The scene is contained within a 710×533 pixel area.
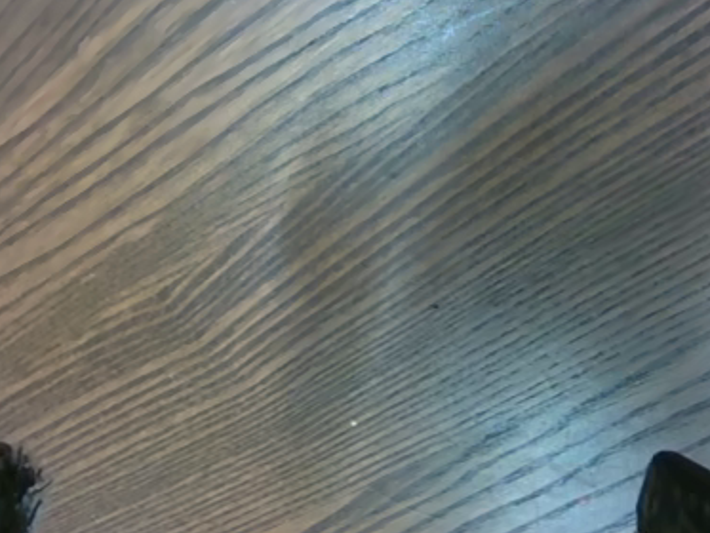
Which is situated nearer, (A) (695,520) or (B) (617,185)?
(A) (695,520)

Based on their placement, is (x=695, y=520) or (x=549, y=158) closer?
(x=695, y=520)

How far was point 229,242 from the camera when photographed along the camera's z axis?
0.625 feet

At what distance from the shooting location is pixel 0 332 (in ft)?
0.72

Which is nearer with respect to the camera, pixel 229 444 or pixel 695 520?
pixel 695 520

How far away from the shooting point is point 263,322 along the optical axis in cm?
19.6

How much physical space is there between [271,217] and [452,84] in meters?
0.07

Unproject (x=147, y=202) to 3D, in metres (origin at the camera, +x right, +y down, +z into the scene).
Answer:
(-0.065, -0.020, 0.192)

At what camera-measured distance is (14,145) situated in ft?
0.65

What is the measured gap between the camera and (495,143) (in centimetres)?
16.5

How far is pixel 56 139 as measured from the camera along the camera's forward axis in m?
0.19

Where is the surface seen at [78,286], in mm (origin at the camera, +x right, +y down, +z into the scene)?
(-94, 7, 207)

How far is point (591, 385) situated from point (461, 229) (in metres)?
0.06

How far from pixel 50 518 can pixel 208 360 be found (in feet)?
0.35

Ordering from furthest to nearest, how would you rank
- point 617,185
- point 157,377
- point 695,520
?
point 157,377, point 617,185, point 695,520

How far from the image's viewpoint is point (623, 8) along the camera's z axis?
0.15 m

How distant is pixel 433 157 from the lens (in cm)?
17.0

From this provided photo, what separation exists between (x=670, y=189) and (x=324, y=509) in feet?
0.49

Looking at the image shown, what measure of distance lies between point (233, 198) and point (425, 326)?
6.9 cm

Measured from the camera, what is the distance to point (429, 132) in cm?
16.8

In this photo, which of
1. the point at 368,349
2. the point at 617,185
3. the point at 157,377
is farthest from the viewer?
the point at 157,377

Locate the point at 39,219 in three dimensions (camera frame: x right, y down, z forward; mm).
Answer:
(-105, -16, 203)
